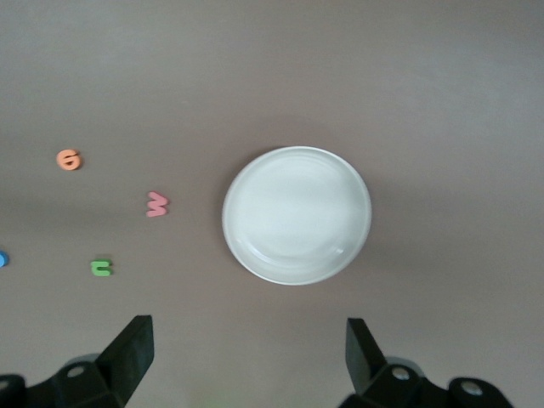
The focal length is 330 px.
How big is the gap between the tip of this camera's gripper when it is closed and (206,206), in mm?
308

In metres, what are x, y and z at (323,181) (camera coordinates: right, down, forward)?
(0.067, -0.033, 0.451)

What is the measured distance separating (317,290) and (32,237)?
16.26 inches

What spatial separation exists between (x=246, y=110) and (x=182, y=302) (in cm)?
29.6

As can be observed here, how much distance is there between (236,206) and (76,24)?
0.939 ft

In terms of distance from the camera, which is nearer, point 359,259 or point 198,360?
point 359,259

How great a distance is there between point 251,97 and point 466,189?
1.098ft

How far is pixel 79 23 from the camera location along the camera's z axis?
379 mm

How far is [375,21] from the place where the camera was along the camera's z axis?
0.402m

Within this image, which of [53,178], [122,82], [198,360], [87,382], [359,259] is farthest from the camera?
[198,360]

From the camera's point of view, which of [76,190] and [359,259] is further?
[359,259]

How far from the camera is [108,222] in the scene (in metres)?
0.451

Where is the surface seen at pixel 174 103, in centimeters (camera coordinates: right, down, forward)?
(-12.5, -12.8, 41.2)

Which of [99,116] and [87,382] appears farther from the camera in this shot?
[99,116]

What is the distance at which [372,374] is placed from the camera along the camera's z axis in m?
0.112

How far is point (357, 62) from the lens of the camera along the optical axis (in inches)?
16.31

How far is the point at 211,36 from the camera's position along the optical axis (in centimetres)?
39.3

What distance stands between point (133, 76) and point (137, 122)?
0.183 feet

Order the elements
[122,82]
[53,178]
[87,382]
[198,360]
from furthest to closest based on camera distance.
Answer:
[198,360] → [53,178] → [122,82] → [87,382]

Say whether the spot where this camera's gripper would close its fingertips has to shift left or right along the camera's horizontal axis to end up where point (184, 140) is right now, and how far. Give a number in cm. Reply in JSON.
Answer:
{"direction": "left", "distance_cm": 10.6}

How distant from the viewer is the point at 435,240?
497 millimetres

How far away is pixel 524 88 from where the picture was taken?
440 mm

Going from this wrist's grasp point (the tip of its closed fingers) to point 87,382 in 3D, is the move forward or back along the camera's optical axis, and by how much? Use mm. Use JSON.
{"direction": "back", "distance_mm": 63}

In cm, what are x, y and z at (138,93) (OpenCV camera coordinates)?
(-16.8, -13.9, 40.5)

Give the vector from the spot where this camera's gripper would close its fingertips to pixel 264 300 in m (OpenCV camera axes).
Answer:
(-0.004, 0.087, 0.342)

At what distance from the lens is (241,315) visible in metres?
0.511

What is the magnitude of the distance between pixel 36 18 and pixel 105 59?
8.3 cm
